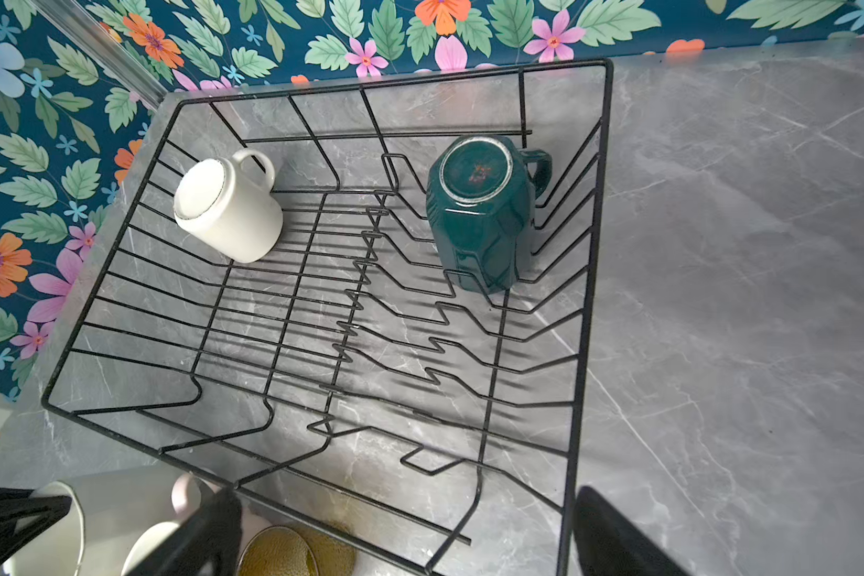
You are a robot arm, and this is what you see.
If you're looking at the white mug at [227, 210] in the image and want to look at the dark green mug at [485, 191] next, which way do you shift your gaze, left or right? Answer: right
If a vertical line is drawn on the image halfway between the white mug at [227, 210] and the dark green mug at [485, 191], is the white mug at [227, 210] to its left or right? Answer: left
